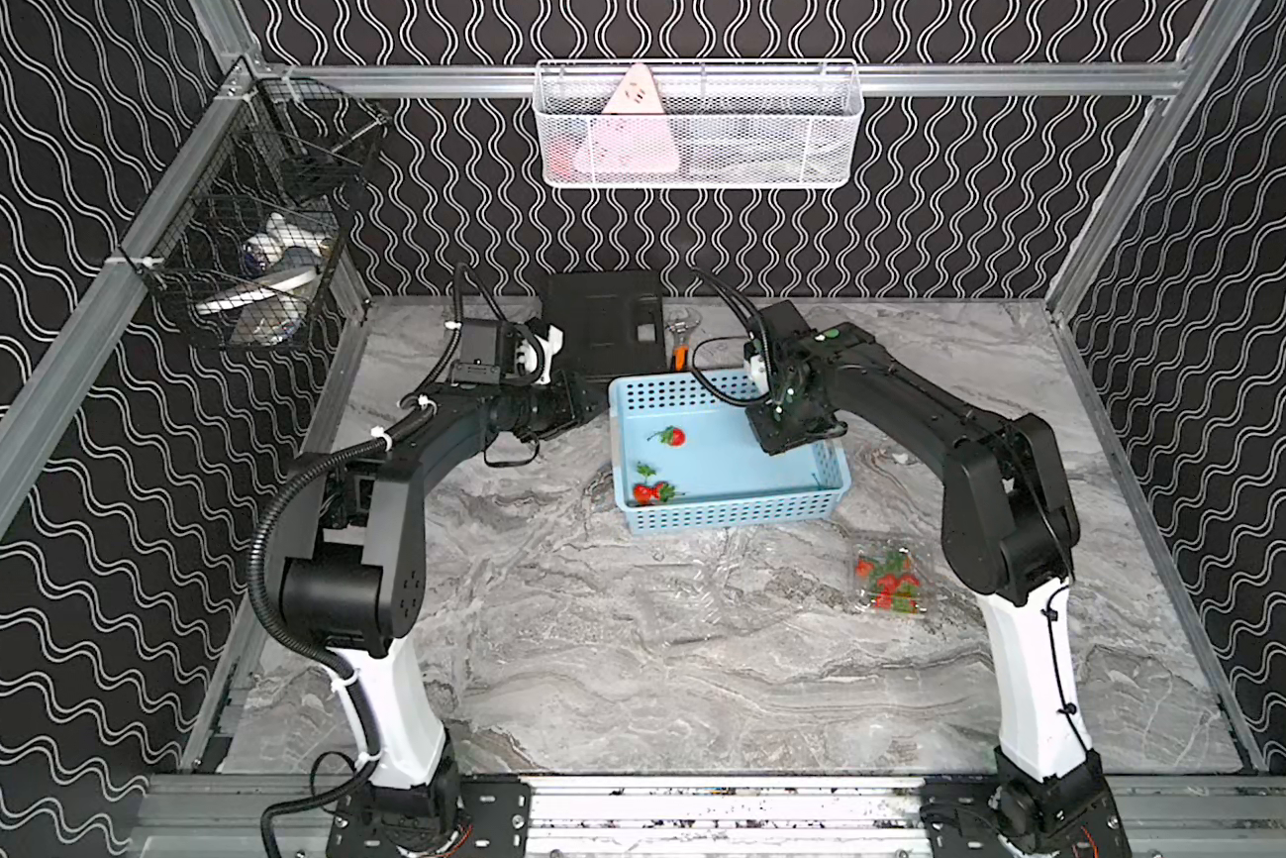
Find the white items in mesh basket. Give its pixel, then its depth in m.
(279, 265), 0.873 m
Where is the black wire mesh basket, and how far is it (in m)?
(247, 254), 0.849 m
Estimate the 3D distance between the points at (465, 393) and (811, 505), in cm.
45.8
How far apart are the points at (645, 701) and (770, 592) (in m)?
0.199
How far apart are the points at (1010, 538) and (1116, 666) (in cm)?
43.6
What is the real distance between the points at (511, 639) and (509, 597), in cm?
5.4
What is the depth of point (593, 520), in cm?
97.5
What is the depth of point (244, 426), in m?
0.953
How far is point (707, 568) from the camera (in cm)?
93.3
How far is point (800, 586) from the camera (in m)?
0.919
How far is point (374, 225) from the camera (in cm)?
115.2
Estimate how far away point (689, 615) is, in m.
0.897
